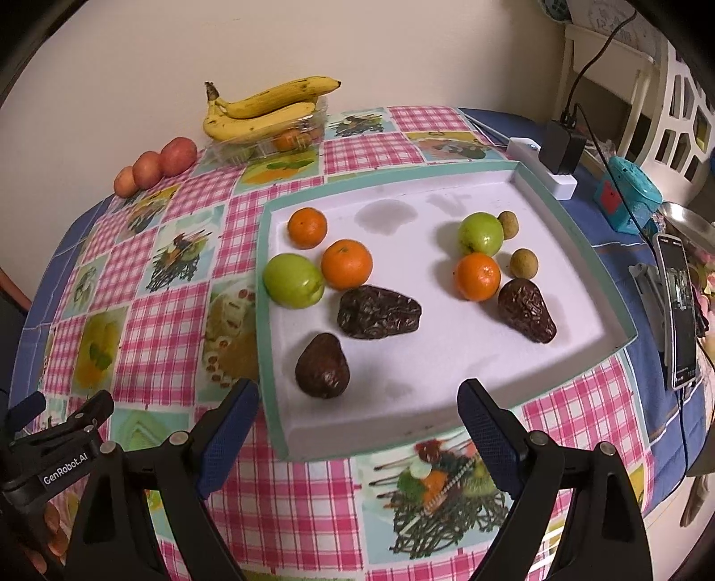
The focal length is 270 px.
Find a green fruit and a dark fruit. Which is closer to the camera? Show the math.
Green fruit: at (294, 281), depth ≈ 19.2 cm
Dark fruit: at (321, 368), depth ≈ 16.2 cm
Comparison: 16.2 < 19.2
Answer: dark fruit
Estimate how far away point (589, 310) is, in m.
0.18
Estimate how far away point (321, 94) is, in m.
0.32
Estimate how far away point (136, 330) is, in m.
0.23
